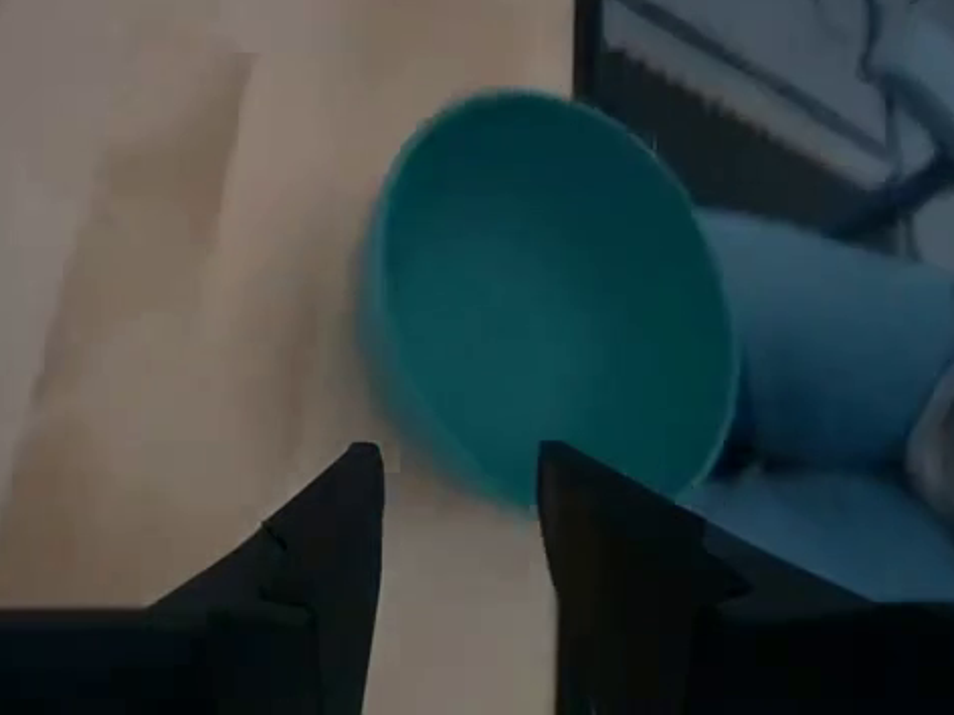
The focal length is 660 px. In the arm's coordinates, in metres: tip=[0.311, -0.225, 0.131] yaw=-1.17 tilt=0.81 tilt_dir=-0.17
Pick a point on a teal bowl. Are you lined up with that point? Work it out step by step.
Teal bowl: at (552, 291)
Going straight down, the gripper lands at: (237, 519)
Offset right in the image ≈ 0.128 m
Offset up in the image ≈ 0.101 m
Image right, in the arm's axes = (cos(yaw), sin(yaw)) = (cos(-1.17), sin(-1.17)) = (0.390, -0.921)
Image up, in the arm's axes = (-sin(yaw), cos(yaw)) = (0.921, 0.390)
Move = offset right * image right + offset up * image up = 0.128 * (0.390, -0.921) + 0.101 * (0.921, 0.390) = (0.143, -0.078) m
Target = tip + move = (0.311, -0.225) + (0.143, -0.078) = (0.454, -0.303) m
Distance to move = sqrt(0.143^2 + (-0.078)^2) = 0.163 m
Lined up (within 0.02 m)? 0.163 >= 0.02, so no
